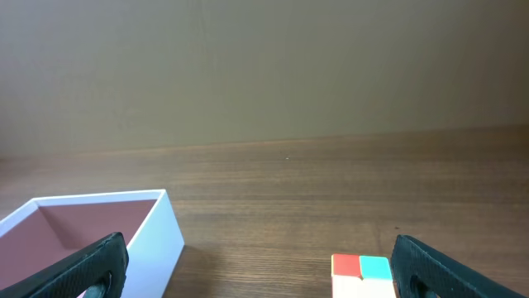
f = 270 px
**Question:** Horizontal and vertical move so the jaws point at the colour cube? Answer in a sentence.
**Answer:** Move 8.5 centimeters right and 12.6 centimeters down.

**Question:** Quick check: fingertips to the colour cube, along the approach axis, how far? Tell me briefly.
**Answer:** Approx. 8.9 centimeters.

